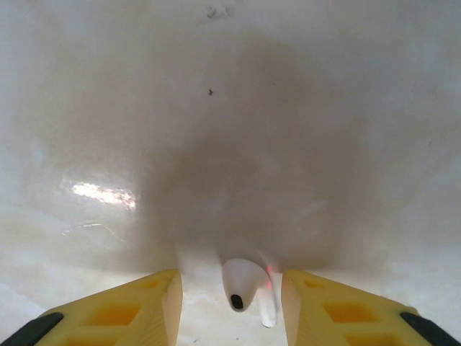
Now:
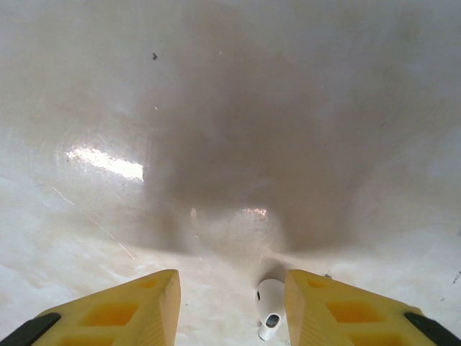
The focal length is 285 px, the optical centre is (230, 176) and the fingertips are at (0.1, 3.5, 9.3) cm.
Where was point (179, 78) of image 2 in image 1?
[234, 110]
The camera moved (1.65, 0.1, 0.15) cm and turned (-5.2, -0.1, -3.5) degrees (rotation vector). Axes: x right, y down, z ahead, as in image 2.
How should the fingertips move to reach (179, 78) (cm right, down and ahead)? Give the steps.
Same point in image 1: (234, 110)
Lens distortion: small
With the camera's turn undone = (234, 110) rotated by (5.2, 0.1, 3.5) degrees = (240, 82)
Disparity in x = 240 - 179 = 61 px
Pixels from centre = 240 - 230 = 10 px
Depth = (focal length × move right - pixels from centre × move ahead) / disparity = (285 × 1.65 - 10 × 0.15) / 61 = (470.25 - 1.5) / 61 = 468.75 / 61 = 7.7 cm
Right of the camera = (x - centre x) × depth / focal length = (179 - 230) × 7.7 / 285 = -1.4 cm
Down from the camera = (y - centre y) × depth / focal length = (78 - 176) × 7.7 / 285 = -2.6 cm
From the fingertips = (right, down, depth) - fingertips = (-1.4, -2.6, 7.7) - (0.1, 3.5, 9.3) = (-1.5, -6.1, -1.6) cm
Would the fingertips close on that exact spot? no
